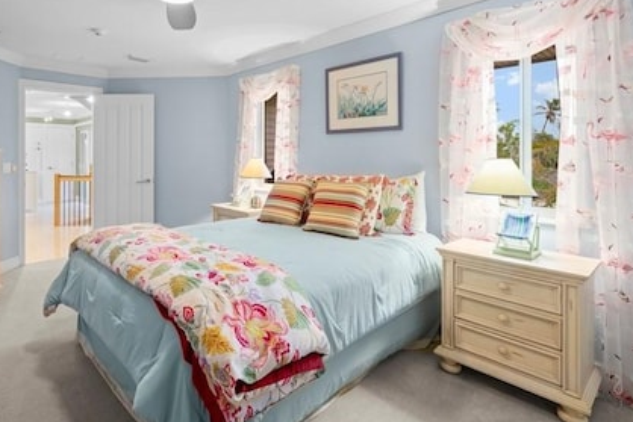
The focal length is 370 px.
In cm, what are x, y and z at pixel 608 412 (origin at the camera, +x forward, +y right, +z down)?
(225, 140, 97)

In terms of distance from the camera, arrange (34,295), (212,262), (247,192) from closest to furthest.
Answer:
(212,262) < (34,295) < (247,192)

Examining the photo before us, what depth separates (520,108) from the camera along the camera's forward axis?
266cm

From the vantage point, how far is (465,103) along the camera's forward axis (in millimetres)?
2695

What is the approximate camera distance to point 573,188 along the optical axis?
2.40 metres

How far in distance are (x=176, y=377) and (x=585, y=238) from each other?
233 centimetres

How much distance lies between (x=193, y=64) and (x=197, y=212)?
1.94 metres

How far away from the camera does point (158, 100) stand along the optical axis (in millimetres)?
4473

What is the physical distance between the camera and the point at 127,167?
4.40m

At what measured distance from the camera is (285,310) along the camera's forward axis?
4.85 ft

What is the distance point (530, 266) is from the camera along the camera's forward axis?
2127mm

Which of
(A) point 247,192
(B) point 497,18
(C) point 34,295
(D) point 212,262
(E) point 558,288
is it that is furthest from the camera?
(A) point 247,192

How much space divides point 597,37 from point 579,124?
48 cm

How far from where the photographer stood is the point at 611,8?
2127mm

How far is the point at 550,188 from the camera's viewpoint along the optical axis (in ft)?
8.74

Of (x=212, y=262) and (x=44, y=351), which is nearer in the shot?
(x=212, y=262)

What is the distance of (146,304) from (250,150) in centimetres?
305

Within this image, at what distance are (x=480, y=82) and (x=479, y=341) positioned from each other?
1644 mm

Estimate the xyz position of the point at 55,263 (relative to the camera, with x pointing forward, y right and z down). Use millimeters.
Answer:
(3960, -3089, 626)

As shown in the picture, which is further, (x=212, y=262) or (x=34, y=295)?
(x=34, y=295)

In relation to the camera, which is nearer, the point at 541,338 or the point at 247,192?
the point at 541,338

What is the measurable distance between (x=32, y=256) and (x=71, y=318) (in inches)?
89.7

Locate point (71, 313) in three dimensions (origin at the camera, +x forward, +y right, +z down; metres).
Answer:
(2.79, -1.99, 0.83)
